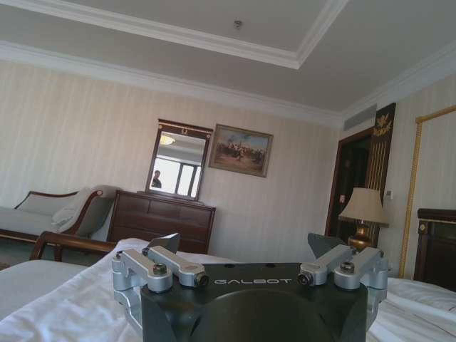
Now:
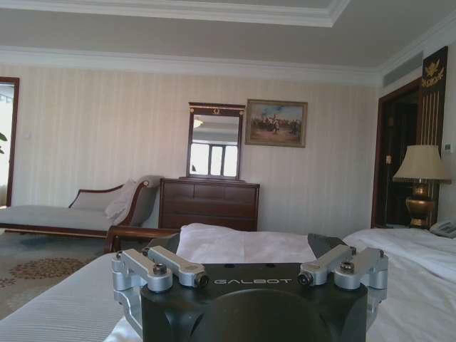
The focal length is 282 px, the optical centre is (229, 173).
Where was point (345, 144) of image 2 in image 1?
[304, 179]
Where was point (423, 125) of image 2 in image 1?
[371, 170]
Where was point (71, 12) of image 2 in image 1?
[48, 15]
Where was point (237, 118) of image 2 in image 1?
[204, 141]
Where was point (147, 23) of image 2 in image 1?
[124, 37]
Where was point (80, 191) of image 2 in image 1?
[30, 193]
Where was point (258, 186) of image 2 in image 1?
[214, 209]
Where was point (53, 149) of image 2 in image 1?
[9, 146]
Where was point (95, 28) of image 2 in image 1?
[72, 33]
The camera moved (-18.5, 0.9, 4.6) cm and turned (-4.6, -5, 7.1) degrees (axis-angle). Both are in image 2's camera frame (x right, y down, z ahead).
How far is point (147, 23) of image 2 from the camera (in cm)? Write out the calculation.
Same point in image 1: (124, 37)
Lens distortion: small
Corrected for the turn = (124, 37) rotated by (4.6, 5, -7.1) degrees = (130, 26)
Shift in x = 130 − 147 = -17 px
Pixels from centre = 130 − 229 = -99 px
Depth = (focal length × move right − pixels from centre × move ahead) / shift = (282 × (-18.5) − (-99) × 4.6) / (-17) = (-5217 − (-455.4)) / (-17) = -4761.6 / (-17) = 280.1 cm
